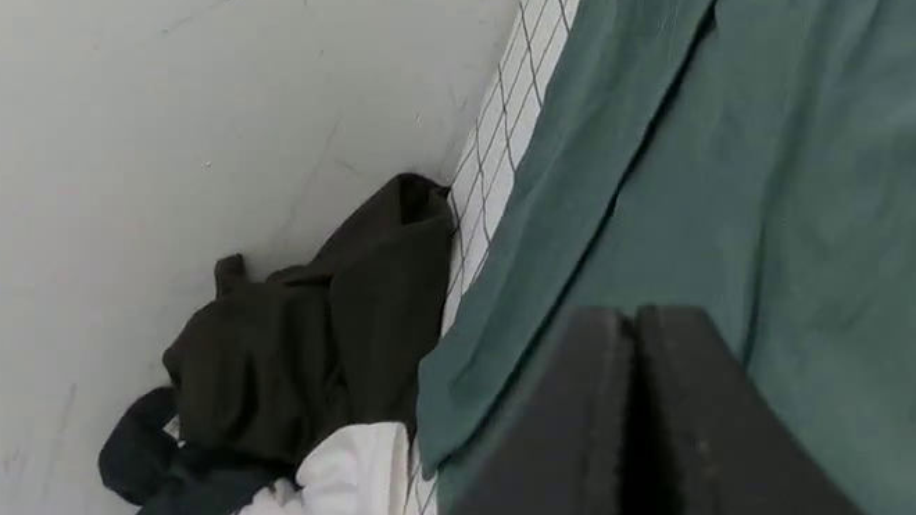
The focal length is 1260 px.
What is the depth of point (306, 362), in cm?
84.9
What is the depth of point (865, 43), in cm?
38.8
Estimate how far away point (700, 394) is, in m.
0.10
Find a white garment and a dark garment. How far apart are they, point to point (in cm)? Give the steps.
White garment: pixel (342, 512), depth ≈ 82.0 cm
Dark garment: pixel (293, 357), depth ≈ 84.6 cm
Difference across the image ≈ 10.2 cm
Depth difference = 84.6 - 82.0 = 2.6 cm
Total distance = √(difference across the image² + depth difference²) = √(10.2² + 2.6²) = 10.5 cm
